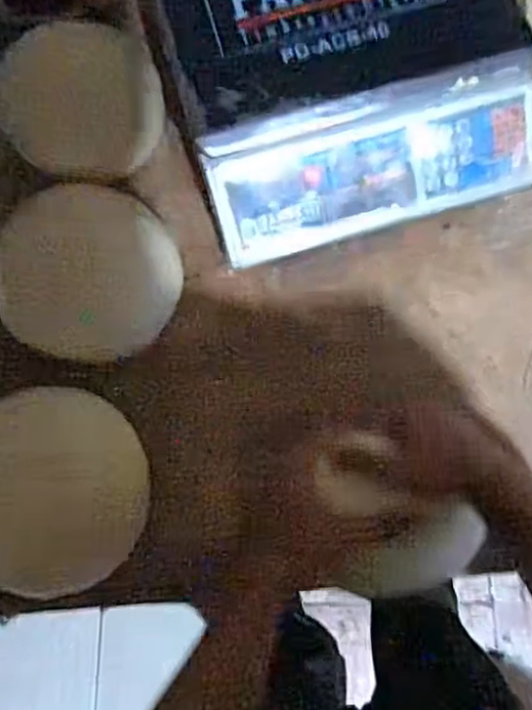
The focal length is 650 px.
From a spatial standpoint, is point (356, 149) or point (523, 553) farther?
point (356, 149)

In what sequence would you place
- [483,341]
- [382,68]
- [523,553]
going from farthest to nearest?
1. [483,341]
2. [382,68]
3. [523,553]

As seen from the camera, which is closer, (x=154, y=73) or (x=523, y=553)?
(x=523, y=553)

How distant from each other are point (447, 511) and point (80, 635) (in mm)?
1126

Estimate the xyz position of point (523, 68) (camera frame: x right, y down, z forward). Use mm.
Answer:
(235, -261, 572)

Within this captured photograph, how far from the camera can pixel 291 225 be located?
620 millimetres

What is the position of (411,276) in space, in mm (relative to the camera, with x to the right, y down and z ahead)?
(147, -79, 645)

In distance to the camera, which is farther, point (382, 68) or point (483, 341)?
point (483, 341)

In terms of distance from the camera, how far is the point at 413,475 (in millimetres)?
511

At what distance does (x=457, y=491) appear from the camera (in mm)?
496

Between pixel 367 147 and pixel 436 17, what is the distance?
5.25 inches

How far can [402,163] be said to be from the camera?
1.983ft

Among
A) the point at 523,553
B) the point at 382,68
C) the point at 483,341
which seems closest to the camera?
the point at 523,553

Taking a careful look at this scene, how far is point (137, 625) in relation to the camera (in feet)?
4.56

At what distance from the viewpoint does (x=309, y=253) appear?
65.9cm

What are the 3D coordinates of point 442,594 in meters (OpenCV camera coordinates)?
(0.127, 0.171, 0.467)

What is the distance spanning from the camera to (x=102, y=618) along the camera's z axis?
1388 mm

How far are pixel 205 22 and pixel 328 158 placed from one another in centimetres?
16.9

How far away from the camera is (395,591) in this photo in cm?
47.9

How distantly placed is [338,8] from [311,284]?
26.0 centimetres

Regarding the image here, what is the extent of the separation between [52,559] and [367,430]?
0.30 m

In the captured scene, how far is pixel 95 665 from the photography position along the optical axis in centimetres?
135.9

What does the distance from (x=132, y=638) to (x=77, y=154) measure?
42.58 inches
